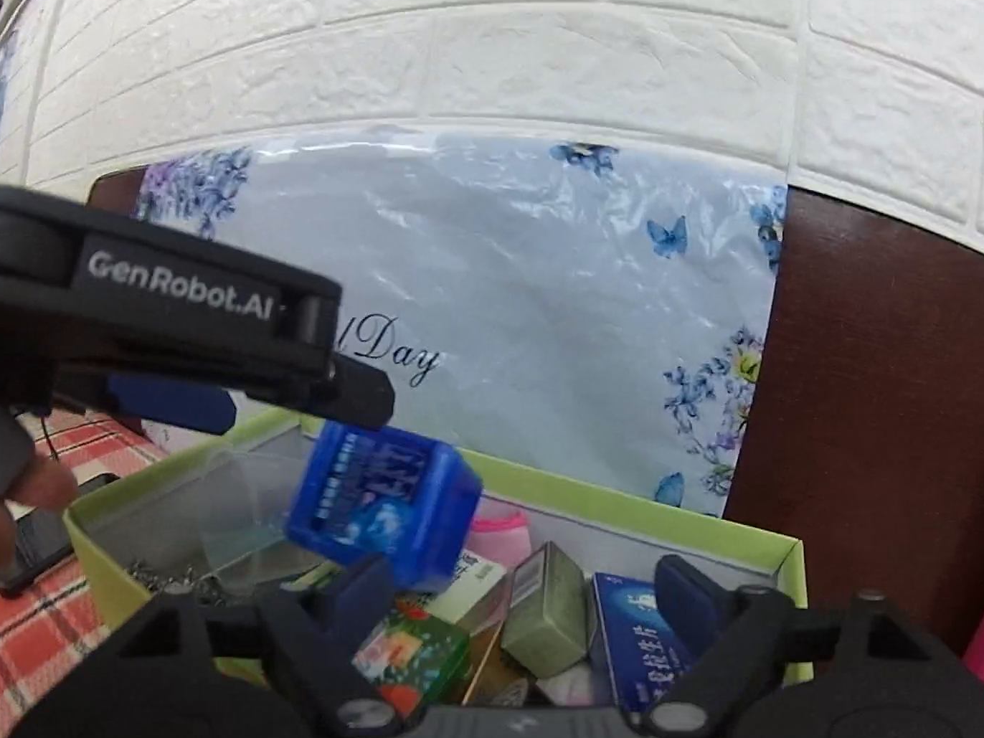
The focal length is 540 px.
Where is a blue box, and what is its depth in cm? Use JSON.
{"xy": [390, 492], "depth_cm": 17.7}
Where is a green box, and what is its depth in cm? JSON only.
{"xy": [147, 515], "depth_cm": 19.9}
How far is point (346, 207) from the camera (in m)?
0.270
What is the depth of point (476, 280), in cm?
25.4
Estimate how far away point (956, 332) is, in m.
0.178
